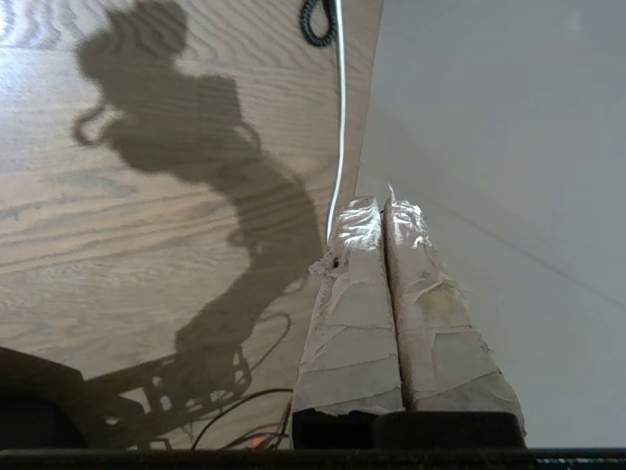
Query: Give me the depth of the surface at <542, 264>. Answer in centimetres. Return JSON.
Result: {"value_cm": 46.3}
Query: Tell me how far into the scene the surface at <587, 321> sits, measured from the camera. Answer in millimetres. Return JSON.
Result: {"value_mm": 430}
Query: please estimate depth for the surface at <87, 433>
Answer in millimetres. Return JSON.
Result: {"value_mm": 705}
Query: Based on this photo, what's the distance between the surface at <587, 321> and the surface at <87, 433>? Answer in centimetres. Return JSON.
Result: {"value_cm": 75.3}
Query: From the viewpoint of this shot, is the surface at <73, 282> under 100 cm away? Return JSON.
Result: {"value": true}
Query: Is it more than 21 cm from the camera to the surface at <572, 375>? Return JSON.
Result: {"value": true}
